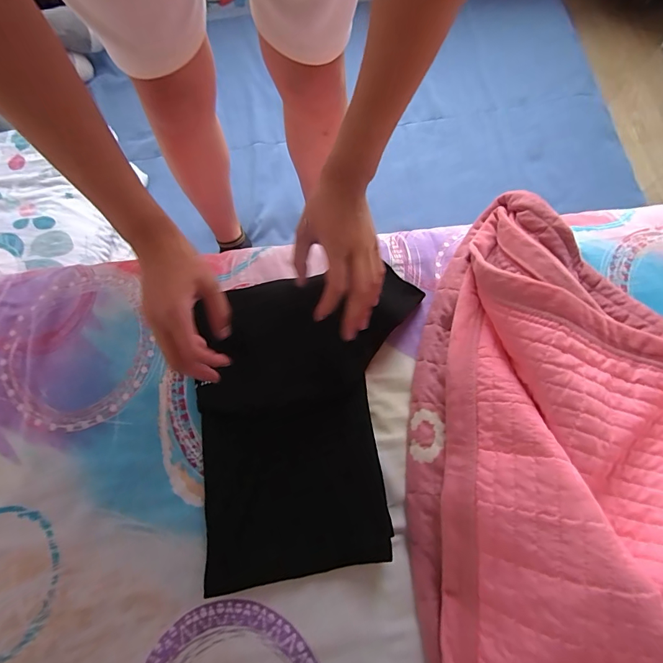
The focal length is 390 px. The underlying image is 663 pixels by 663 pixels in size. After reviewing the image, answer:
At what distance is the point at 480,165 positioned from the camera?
115.3 cm

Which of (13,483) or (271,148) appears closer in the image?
(13,483)

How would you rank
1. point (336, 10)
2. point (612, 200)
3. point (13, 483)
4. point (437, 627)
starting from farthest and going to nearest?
point (612, 200) > point (336, 10) > point (13, 483) > point (437, 627)

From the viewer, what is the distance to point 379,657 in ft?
1.318

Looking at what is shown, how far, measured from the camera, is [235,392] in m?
0.472

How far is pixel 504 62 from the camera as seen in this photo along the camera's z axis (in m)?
1.307

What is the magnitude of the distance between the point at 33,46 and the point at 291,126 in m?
0.465

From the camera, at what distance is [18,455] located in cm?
45.9

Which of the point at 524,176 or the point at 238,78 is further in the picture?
the point at 238,78

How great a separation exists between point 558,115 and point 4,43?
1397 mm

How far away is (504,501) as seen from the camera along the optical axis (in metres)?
0.362

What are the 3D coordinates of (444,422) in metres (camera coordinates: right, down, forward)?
(0.129, 0.104, 0.439)

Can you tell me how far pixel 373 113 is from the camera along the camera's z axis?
1.277 ft

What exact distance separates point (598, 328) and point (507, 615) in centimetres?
29.0

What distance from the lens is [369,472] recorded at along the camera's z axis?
1.472 feet

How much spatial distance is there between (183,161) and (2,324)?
387 mm

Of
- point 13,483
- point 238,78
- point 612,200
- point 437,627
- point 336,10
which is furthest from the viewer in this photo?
point 238,78

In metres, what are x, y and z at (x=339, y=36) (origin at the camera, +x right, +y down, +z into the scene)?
(0.011, -0.417, 0.546)

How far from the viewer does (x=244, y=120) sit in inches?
48.19

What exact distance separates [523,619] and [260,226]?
3.271 feet

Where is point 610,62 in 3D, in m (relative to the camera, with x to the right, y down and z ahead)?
(1.031, -0.994, 1.423)

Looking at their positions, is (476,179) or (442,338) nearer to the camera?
(442,338)

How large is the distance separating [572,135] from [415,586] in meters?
1.344
